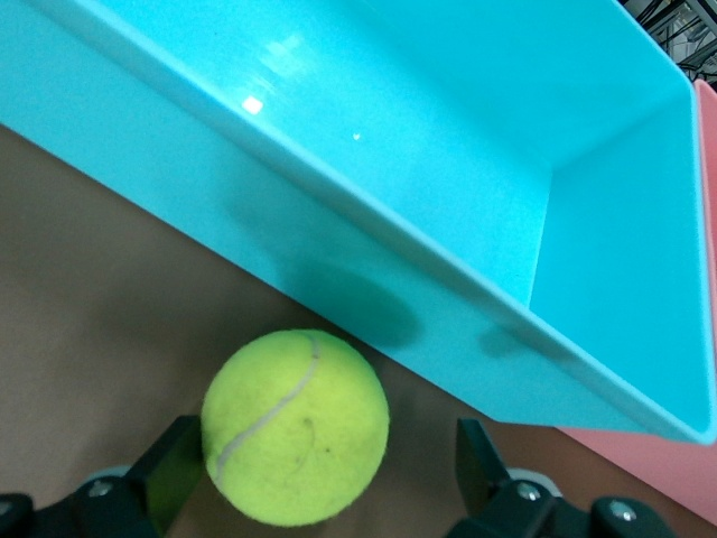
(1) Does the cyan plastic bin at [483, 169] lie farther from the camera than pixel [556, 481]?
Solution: yes
